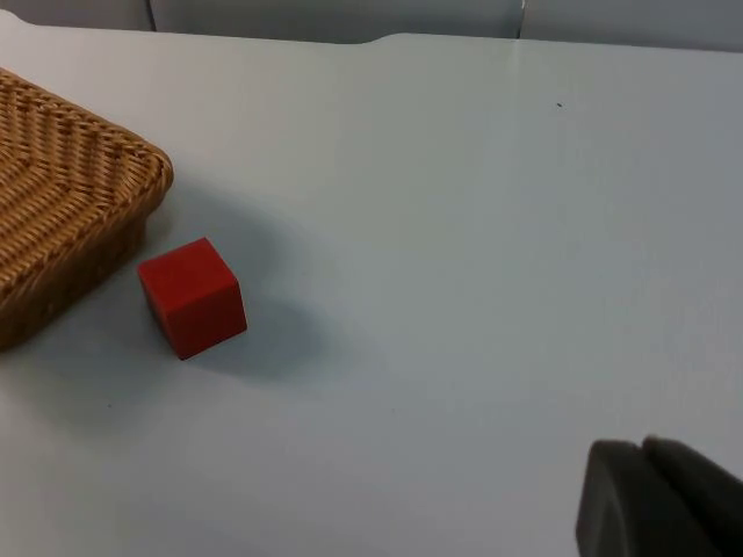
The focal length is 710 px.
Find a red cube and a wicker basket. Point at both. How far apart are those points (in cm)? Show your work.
Red cube: at (192, 289), depth ≈ 44.2 cm
Wicker basket: at (84, 182), depth ≈ 55.5 cm
Gap in the image plane ≈ 14.0 cm
Depth gap = 55.5 - 44.2 = 11.3 cm
Distance = √(gap in the image plane² + depth gap²) = √(14.0² + 11.3²) = 18.0 cm
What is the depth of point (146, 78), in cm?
68.9
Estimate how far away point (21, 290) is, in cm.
42.9
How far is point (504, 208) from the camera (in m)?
0.572
